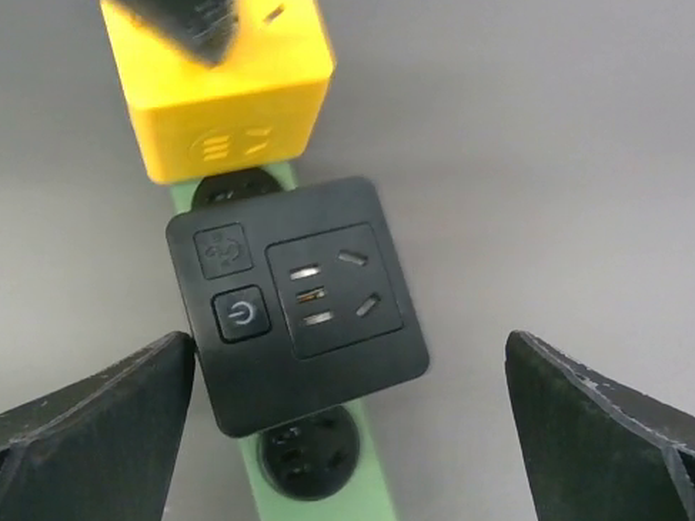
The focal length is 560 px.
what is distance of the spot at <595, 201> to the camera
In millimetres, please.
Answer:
281 millimetres
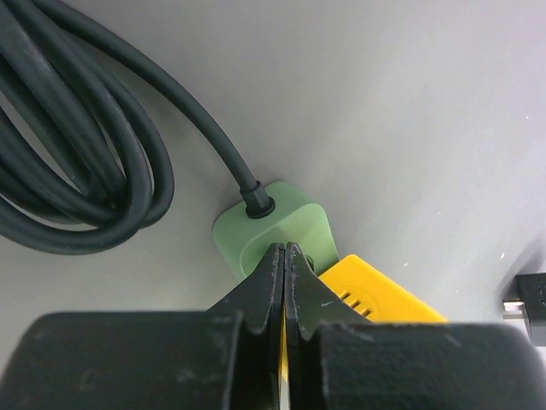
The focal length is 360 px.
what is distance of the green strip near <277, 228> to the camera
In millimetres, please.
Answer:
146 millimetres
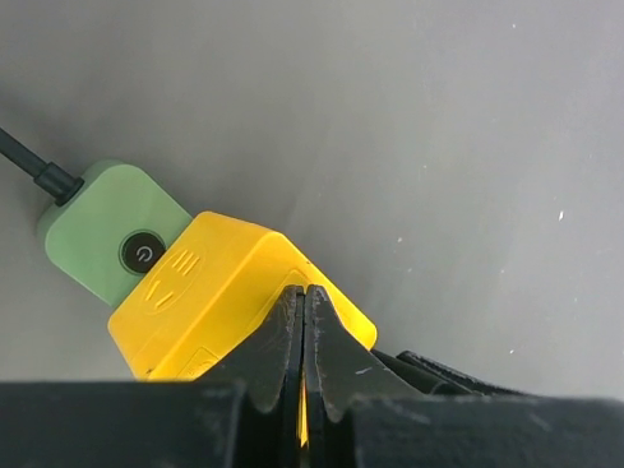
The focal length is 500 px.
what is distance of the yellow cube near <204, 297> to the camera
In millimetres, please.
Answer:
146 millimetres
